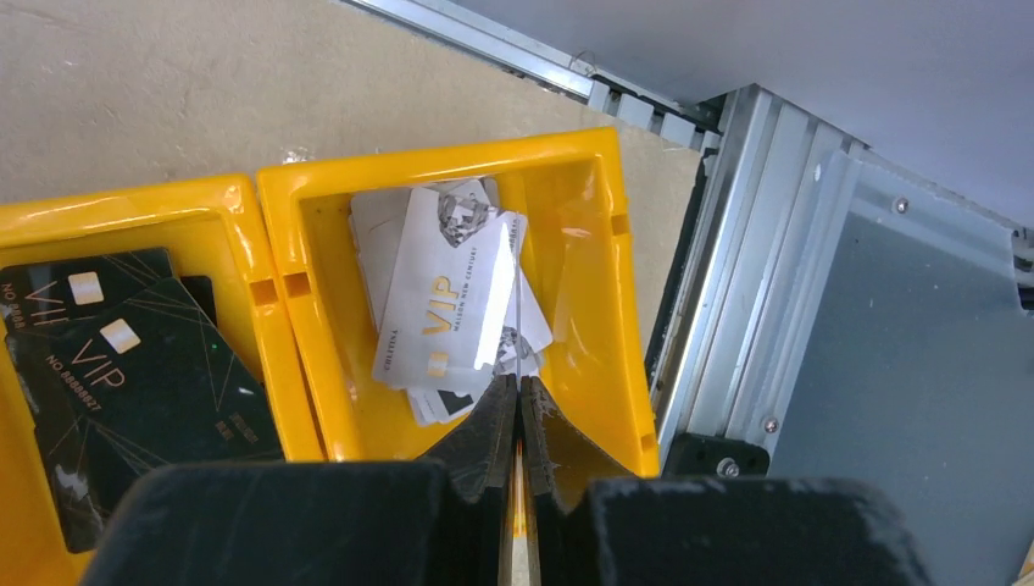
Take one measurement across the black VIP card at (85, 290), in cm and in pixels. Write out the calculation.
True size ≈ 2.1 cm
Opposite edges: (82, 258), (89, 316)
Size in the image = √((89 - 82)² + (316 - 258)²) = 58 px
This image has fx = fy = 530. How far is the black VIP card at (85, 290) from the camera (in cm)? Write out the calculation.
Distance from the camera = focal length × true size / size in the image = 530 × 2.1 / 58 = 19.2 cm
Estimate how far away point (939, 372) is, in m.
0.383
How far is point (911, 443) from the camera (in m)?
0.383
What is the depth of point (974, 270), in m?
0.379
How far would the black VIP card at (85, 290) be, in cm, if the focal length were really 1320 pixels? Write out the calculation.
Distance from the camera = focal length × true size / size in the image = 1320 × 2.1 / 58 = 47.8 cm
